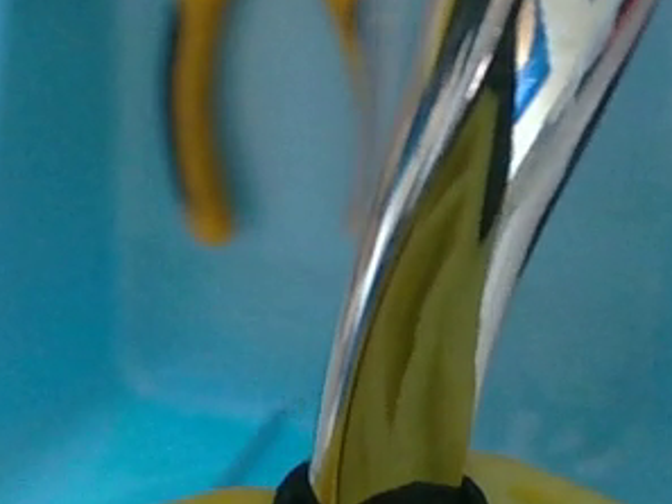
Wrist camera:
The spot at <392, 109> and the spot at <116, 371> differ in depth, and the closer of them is the spot at <392, 109>.
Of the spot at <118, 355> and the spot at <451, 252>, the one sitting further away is the spot at <118, 355>.
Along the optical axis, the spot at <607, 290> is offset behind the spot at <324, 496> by 13.1 cm.
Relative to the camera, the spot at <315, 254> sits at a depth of 22.1 cm.
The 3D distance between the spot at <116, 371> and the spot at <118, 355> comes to 0.4 cm.
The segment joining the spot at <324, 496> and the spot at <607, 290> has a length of 14.6 cm.
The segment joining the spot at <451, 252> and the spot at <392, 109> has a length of 14.2 cm.
